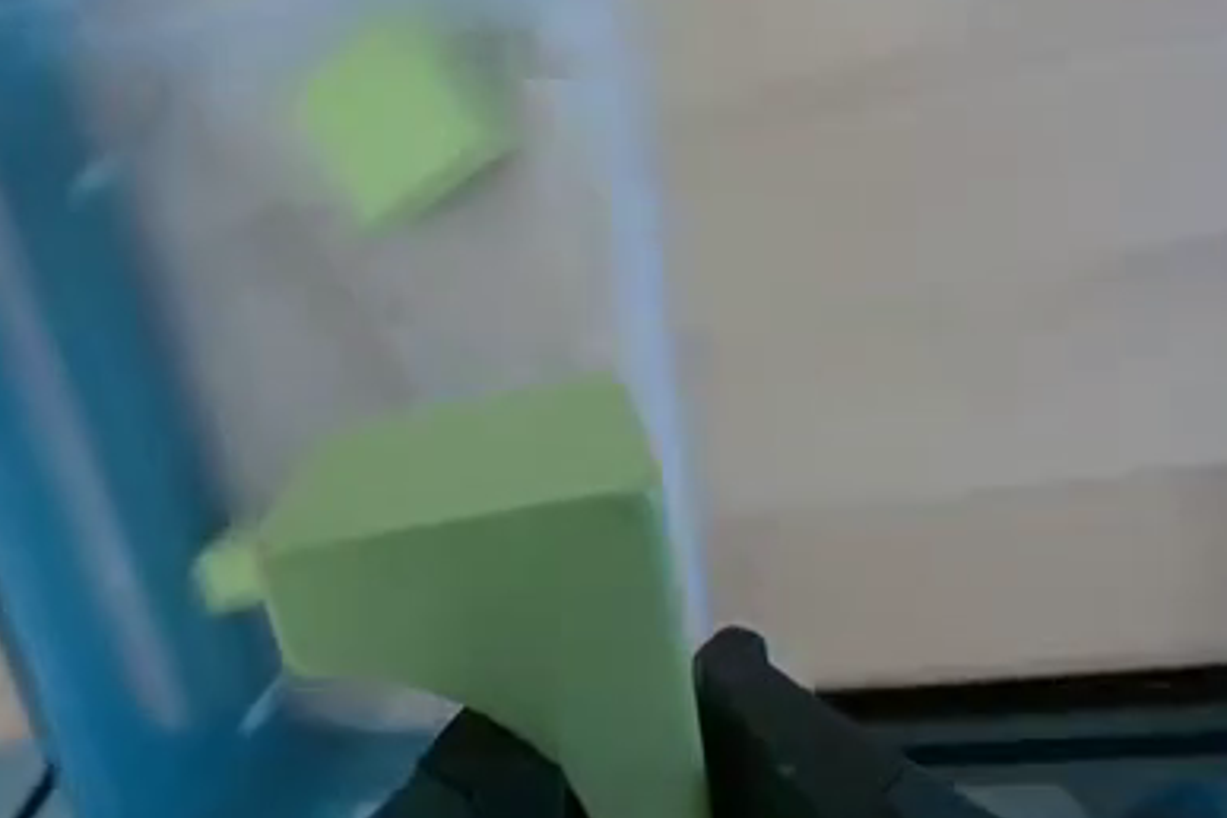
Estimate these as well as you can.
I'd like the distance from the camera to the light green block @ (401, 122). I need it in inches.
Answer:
Roughly 9.4 in
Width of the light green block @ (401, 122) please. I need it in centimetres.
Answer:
Roughly 4.2 cm
